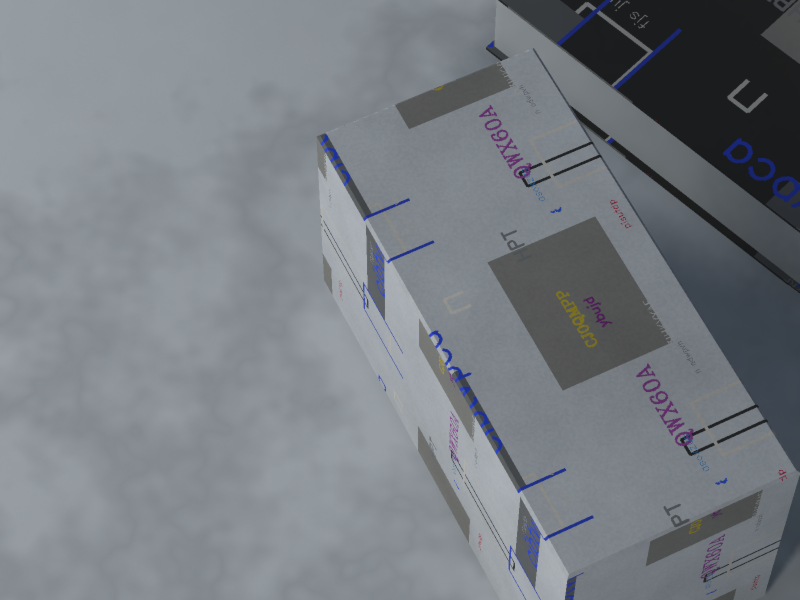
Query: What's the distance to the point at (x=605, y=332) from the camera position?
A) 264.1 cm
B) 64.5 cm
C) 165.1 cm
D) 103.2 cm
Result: B
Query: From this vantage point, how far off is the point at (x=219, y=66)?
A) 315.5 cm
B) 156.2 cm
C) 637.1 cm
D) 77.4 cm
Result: D
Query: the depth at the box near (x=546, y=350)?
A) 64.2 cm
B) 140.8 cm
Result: A
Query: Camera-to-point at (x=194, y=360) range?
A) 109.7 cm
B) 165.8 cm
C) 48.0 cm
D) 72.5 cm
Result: D
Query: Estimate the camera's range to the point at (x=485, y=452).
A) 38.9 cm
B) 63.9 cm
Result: B
